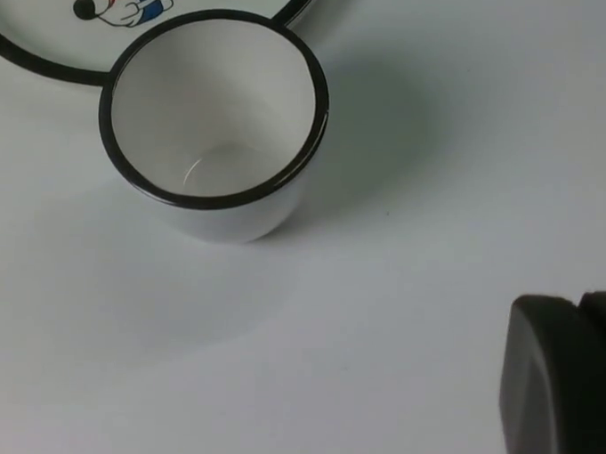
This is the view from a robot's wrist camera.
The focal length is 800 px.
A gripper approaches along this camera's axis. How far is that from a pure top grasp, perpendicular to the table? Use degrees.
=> 22°
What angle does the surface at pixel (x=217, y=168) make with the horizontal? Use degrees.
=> 16°
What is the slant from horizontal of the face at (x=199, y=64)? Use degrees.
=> 77°
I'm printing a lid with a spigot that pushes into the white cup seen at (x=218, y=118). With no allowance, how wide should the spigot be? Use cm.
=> 6.8 cm
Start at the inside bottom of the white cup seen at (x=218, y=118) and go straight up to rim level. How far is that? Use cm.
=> 7.2 cm
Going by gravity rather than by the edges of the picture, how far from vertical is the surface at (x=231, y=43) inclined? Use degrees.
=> 13°
